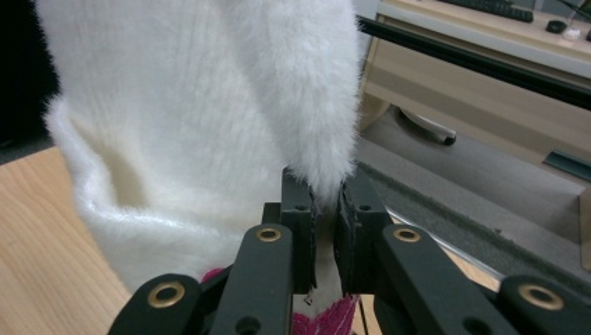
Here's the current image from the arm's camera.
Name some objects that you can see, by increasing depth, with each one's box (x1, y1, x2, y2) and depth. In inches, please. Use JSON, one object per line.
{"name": "beige desk", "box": [0, 148, 130, 335], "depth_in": 14.0}
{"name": "black computer mouse", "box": [546, 20, 567, 34], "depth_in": 42.1}
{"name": "beige desk", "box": [361, 0, 591, 187], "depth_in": 43.9}

